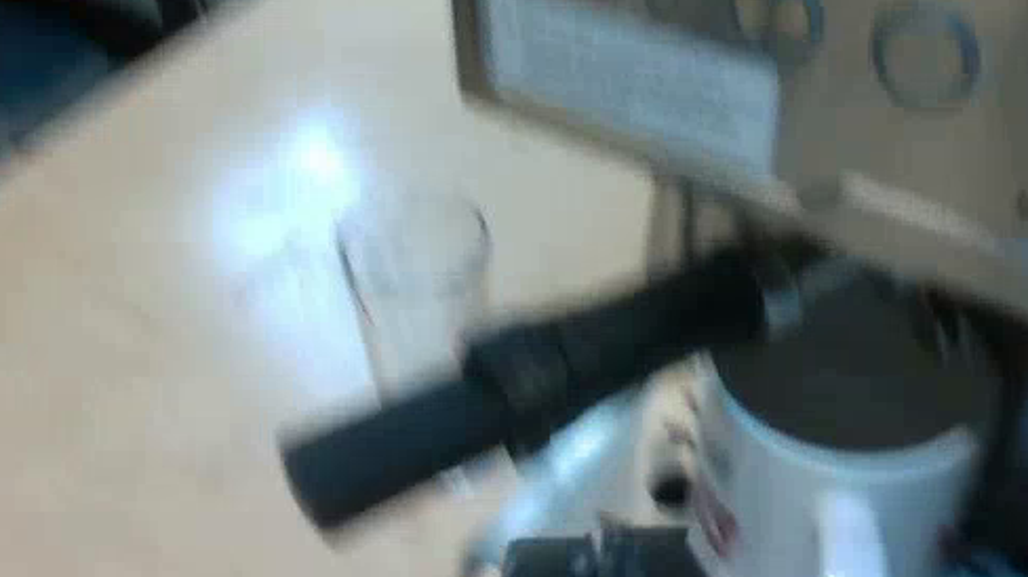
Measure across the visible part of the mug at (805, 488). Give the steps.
True size ≈ 7.5 cm
Edges: (699, 448), (947, 543)
Apparent size = √((947 - 699)² + (543 - 448)²) = 266 px
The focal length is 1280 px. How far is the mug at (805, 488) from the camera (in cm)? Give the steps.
Depth = focal length × true size / apparent size = 1280 × 7.5 / 266 = 36.1 cm
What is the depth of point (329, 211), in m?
0.63
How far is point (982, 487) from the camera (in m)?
0.43
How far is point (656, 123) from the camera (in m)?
0.28
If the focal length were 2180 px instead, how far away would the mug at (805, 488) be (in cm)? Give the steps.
Depth = focal length × true size / apparent size = 2180 × 7.5 / 266 = 61.5 cm
